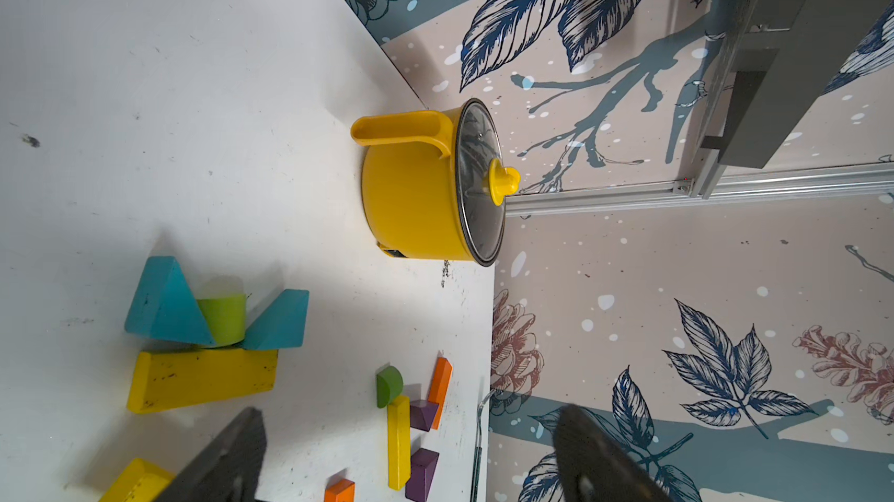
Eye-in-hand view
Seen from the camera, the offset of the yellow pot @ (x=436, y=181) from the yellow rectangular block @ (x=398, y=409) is 0.04 meters to the right, 0.25 meters up and 0.08 meters back.
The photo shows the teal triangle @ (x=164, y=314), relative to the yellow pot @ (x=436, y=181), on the left.
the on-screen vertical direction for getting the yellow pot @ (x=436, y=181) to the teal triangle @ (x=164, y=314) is down
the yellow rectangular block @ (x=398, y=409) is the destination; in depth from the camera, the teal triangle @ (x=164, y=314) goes farther
